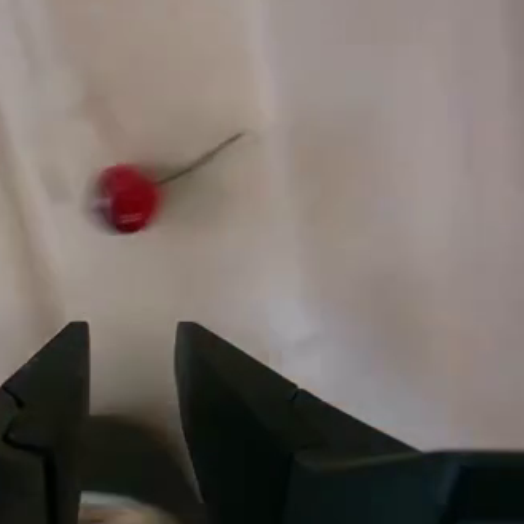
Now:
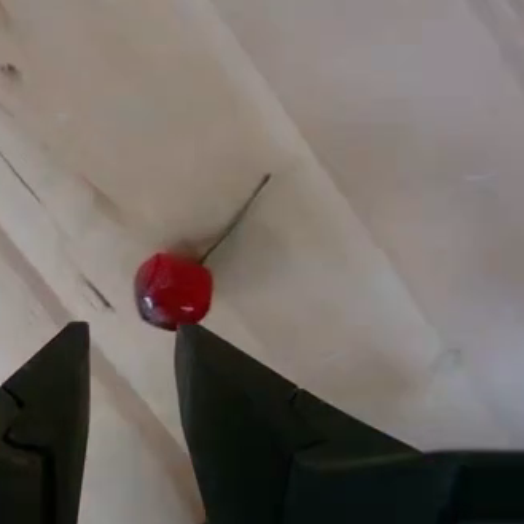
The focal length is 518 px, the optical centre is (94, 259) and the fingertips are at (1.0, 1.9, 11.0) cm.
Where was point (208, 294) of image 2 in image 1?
[151, 209]
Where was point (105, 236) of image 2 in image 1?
[84, 131]
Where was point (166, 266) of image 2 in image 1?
[126, 179]
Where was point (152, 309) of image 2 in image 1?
[102, 209]
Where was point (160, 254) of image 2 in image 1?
[123, 165]
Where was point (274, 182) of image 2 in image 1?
[243, 142]
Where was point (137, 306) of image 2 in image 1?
[92, 200]
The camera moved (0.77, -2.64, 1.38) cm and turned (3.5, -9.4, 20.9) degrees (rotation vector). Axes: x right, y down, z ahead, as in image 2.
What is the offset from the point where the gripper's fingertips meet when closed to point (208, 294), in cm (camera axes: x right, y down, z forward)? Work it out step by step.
Same point in image 1: (151, 209)
Lens distortion: small
With the camera's turn undone = (151, 209) rotated by (-3.5, 9.4, -20.9) degrees = (220, 206)
Shift in y = 206 - 294 = -88 px
Pixels from centre = 206 - 259 = -53 px
Depth = (focal length * move down - pixels from centre * move ahead) / shift = (518 * (-2.64) - (-53) * 1.38) / (-88) = (-1367.52 - (-73.14)) / (-88) = -1294.38 / (-88) = 14.7 cm
Right of the camera = (x - centre x) * depth / focal length = (208 - 94) * 14.7 / 518 = 3.2 cm
Down from the camera = (y - centre y) * depth / focal length = (294 - 259) * 14.7 / 518 = 1.0 cm
From the fingertips = (right, down, depth) - fingertips = (3.2, 1.0, 14.7) - (1.0, 1.9, 11.0) = (2.2, -0.9, 3.7) cm
If I closed now, would that point be between the fingertips? no
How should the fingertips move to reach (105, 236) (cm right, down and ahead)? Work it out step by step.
Same point in image 1: (84, 131)
Lens distortion: small
With the camera's turn undone = (84, 131) rotated by (-3.5, 9.4, -20.9) degrees = (128, 160)
Shift in y = 160 - 236 = -76 px
Pixels from centre = 160 - 259 = -99 px
Depth = (focal length * move down - pixels from centre * move ahead) / shift = (518 * (-2.64) - (-99) * 1.38) / (-76) = (-1367.52 - (-136.62)) / (-76) = -1230.9 / (-76) = 16.2 cm
Right of the camera = (x - centre x) * depth / focal length = (105 - 94) * 16.2 / 518 = 0.3 cm
Down from the camera = (y - centre y) * depth / focal length = (236 - 259) * 16.2 / 518 = -0.7 cm
From the fingertips = (right, down, depth) - fingertips = (0.3, -0.7, 16.2) - (1.0, 1.9, 11.0) = (-0.7, -2.6, 5.2) cm
If I closed now, would that point be between the fingertips? no
